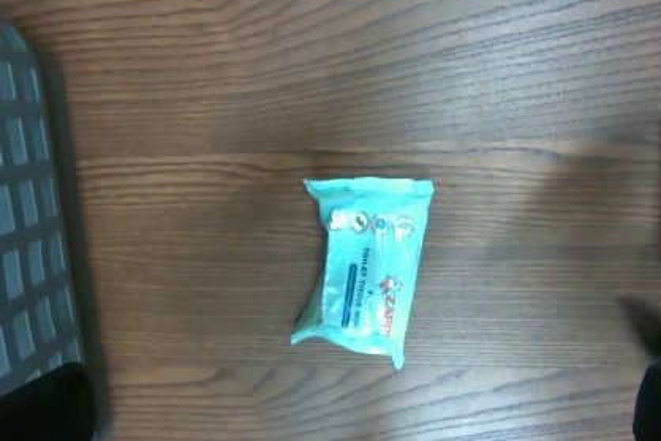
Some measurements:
Query: With 15 inches more along my pointing direction, would I still be short of the teal packet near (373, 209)?
Result: nope
Query: Which direction and how far sideways to align the fingertips with the teal packet? Reply in plain English.
Result: The left/right displacement of the teal packet relative to the tool tip is 0.4 inches right.
